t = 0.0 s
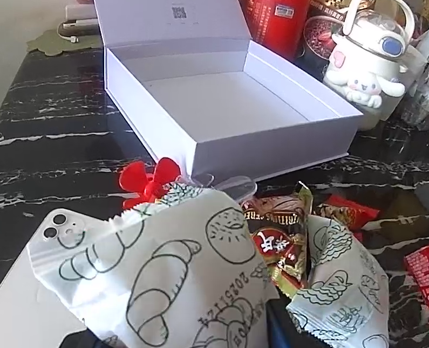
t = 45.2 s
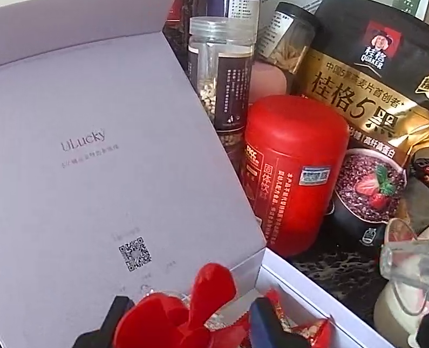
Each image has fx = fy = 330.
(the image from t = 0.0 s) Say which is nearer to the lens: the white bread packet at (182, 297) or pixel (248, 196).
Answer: white bread packet at (182, 297)
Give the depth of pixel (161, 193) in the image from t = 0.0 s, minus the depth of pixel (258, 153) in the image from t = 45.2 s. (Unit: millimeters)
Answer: -54
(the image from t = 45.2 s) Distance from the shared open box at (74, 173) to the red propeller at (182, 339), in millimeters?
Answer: 163
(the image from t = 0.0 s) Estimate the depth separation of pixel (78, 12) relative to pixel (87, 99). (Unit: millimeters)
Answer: 150
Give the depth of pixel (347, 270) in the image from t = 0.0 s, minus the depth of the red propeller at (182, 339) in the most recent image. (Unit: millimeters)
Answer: 86
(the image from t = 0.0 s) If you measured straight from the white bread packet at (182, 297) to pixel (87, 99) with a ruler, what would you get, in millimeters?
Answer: 355
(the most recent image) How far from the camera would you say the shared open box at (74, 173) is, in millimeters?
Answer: 217
